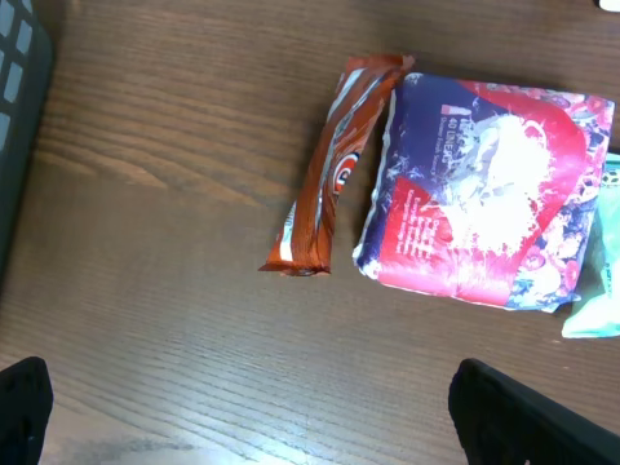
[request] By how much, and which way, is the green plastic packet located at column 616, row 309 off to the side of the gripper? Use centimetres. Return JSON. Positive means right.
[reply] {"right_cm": 21.8}
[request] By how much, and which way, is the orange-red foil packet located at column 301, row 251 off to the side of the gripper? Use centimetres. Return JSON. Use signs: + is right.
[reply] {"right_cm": 3.3}
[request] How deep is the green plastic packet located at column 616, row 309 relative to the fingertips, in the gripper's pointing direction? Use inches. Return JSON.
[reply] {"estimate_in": 5.2}
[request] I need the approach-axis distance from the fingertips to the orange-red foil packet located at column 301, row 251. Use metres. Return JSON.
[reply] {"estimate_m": 0.165}
